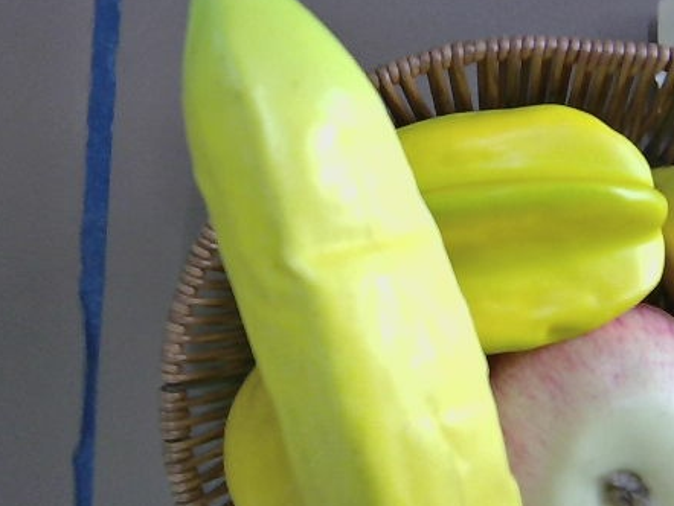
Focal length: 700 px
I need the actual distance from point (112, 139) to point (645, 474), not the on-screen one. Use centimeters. Around 20.8 cm.
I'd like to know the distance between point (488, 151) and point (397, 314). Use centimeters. 8.8 cm
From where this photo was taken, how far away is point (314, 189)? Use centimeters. It's roughly 11.8 cm from the lens.
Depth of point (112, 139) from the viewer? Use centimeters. Its depth is about 26.4 cm.
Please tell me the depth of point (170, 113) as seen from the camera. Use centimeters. About 26.0 cm.
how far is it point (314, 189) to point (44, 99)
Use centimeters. Straight line: 18.6 cm.
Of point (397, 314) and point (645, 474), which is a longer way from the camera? Probably point (645, 474).
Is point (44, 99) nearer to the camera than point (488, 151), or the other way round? Pretty sure it's point (488, 151).
